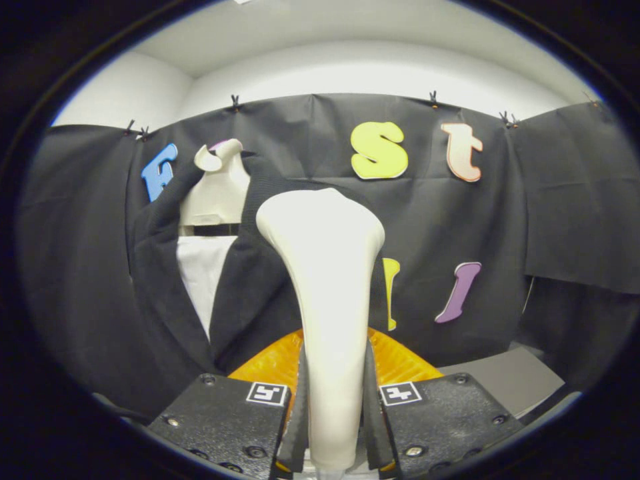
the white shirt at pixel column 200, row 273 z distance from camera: 244 mm
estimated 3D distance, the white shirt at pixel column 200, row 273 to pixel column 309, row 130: 656 mm
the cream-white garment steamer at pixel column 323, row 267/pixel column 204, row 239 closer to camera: the cream-white garment steamer at pixel column 323, row 267
